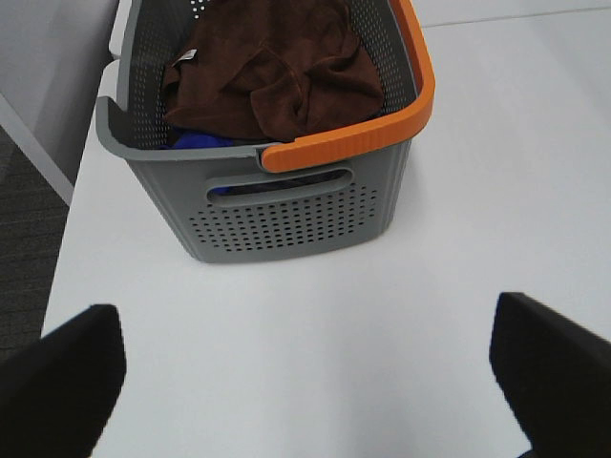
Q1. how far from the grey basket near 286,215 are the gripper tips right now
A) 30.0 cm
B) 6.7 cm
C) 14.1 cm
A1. A

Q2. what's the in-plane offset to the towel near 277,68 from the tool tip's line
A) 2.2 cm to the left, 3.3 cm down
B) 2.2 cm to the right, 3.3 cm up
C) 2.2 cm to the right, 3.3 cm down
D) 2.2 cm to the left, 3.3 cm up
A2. D

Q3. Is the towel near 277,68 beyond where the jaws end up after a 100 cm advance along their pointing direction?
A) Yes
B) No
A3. B

